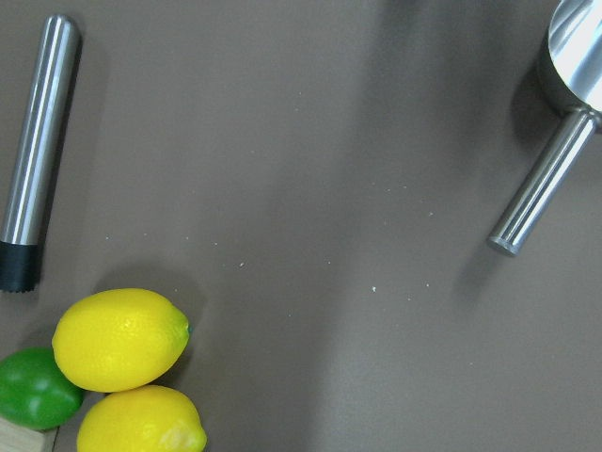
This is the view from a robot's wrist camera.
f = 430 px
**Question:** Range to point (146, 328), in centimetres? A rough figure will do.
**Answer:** 28 cm

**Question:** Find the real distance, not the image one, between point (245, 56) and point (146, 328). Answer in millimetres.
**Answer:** 202 mm

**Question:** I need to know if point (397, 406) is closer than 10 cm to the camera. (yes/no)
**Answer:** No

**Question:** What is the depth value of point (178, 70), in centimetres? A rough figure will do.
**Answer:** 33 cm

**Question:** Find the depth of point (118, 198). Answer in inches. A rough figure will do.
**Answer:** 13 in

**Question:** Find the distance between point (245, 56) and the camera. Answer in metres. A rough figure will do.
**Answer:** 0.32 m

